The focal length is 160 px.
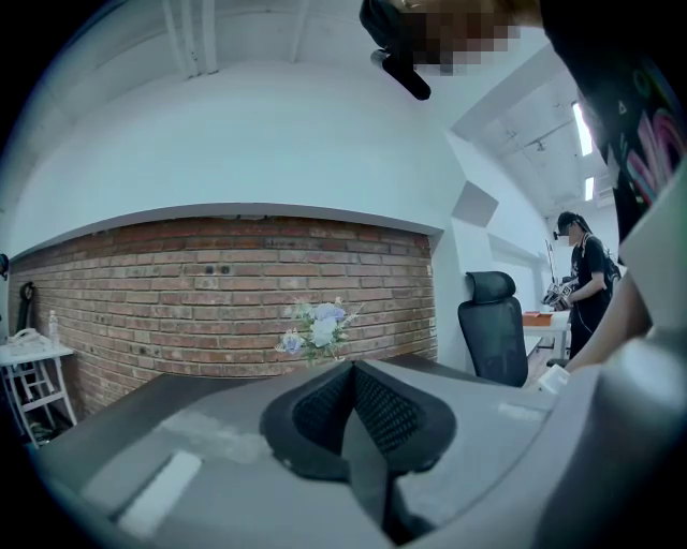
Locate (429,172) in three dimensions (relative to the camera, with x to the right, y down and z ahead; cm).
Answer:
(51.5, -66.4, 83.5)

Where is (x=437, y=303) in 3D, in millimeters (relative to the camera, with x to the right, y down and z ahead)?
(525, 152, 862)

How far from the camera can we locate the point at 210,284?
53.8 cm

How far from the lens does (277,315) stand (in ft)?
1.996

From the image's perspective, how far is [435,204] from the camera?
0.808m

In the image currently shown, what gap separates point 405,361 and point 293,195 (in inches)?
33.66

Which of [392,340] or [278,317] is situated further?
[392,340]

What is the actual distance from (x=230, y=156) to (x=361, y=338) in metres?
0.984

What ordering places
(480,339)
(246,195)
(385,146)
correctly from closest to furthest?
(246,195)
(480,339)
(385,146)

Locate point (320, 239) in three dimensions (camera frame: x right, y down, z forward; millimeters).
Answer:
(-122, -173, 707)

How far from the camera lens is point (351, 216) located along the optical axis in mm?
664

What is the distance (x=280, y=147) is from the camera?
1.834 ft

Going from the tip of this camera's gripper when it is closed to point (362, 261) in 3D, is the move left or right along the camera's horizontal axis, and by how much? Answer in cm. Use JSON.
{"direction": "right", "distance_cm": 6.3}

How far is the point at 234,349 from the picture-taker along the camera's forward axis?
53.4 cm

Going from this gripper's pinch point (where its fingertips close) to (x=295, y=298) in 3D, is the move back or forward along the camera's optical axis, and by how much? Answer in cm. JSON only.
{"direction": "forward", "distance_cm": 53.1}

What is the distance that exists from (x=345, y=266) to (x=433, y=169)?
817 mm

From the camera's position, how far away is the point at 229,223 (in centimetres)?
58.6

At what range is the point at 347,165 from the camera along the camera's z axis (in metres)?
0.648

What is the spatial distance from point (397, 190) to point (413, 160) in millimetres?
333

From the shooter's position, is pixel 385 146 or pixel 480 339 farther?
pixel 385 146

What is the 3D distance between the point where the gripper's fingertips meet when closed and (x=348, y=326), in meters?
0.606

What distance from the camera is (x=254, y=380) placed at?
521 millimetres

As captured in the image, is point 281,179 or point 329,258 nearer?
point 281,179

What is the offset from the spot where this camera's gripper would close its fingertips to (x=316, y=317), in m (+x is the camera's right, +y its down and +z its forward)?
(-0.092, 0.055, 0.311)

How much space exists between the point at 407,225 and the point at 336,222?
0.355 metres

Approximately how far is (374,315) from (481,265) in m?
0.724

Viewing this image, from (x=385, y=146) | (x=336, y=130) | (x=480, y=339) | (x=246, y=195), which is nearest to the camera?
(x=246, y=195)
